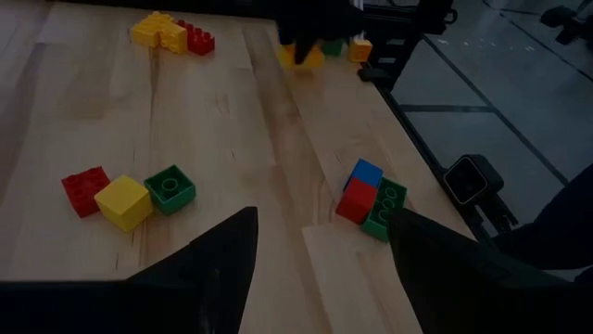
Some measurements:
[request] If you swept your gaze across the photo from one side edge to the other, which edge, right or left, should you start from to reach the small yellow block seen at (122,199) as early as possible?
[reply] Left
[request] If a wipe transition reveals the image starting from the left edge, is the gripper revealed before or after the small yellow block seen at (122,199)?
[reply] After
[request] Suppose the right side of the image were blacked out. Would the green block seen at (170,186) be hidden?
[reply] No
